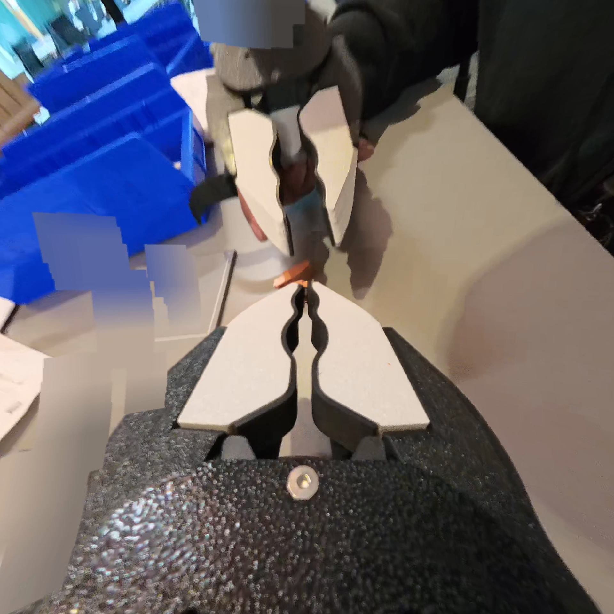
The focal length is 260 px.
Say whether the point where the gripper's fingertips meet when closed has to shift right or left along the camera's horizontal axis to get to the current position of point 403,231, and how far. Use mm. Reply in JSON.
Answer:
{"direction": "right", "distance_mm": 81}

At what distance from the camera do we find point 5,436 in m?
0.225

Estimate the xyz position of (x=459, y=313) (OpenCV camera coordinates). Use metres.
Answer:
(0.099, 0.004, 0.167)

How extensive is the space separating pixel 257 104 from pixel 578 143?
0.210 meters

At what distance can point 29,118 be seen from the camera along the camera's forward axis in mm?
1611

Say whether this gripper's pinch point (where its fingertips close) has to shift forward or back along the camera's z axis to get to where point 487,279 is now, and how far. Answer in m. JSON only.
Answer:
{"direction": "forward", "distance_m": 0.030}

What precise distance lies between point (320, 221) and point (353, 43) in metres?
0.163

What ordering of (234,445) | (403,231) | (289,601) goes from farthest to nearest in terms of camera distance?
(403,231)
(234,445)
(289,601)

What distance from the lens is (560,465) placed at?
0.389 feet

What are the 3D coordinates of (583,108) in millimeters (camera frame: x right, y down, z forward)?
(175, -125, 163)

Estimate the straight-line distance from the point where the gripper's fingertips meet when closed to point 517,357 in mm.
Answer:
126

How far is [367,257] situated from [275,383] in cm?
16.2

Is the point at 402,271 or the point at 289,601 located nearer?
the point at 289,601

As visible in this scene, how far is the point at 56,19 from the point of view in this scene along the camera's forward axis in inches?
117.72

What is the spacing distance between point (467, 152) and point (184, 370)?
294 millimetres

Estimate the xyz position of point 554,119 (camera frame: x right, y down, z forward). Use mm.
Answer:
(175, -133, 182)

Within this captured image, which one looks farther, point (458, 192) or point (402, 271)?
point (458, 192)

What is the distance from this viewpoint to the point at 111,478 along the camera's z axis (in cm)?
5.3

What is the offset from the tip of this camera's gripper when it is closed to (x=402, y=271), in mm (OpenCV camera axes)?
(73, -16, 52)

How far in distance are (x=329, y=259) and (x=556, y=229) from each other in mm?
158

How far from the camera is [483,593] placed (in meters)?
0.037

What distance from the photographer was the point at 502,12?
19.6cm

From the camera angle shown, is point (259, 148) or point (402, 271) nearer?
point (259, 148)

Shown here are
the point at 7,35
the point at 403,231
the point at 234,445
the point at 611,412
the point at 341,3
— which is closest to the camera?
the point at 234,445

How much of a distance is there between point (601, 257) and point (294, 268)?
0.197 metres

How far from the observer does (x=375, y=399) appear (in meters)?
0.069

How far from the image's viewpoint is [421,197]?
0.743 feet
